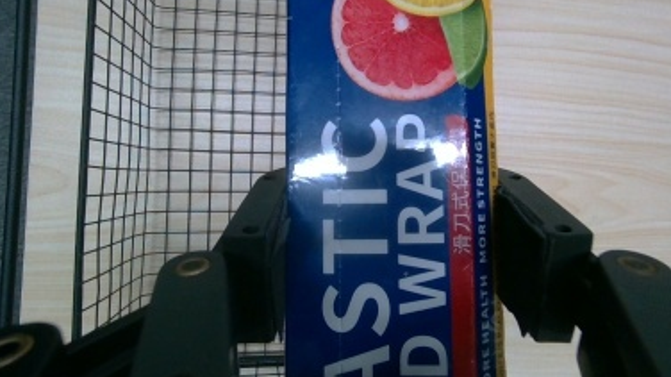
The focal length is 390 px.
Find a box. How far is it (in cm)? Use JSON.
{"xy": [393, 309], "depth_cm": 8.1}
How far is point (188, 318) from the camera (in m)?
0.055
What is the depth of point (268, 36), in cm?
25.7
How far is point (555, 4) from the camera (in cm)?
28.7
